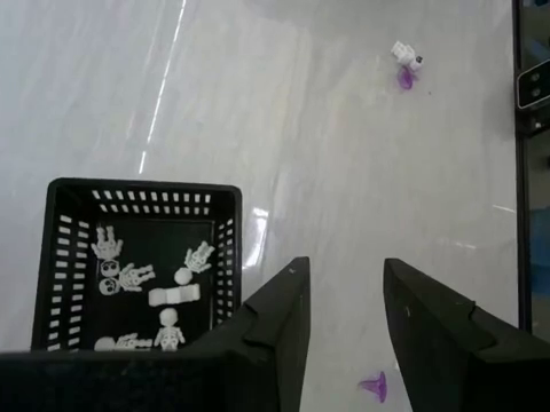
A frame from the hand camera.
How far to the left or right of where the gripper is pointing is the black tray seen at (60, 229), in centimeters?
16.2 to the left

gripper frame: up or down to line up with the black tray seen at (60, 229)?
down

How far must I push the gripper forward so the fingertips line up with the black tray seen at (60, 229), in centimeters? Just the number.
10.5

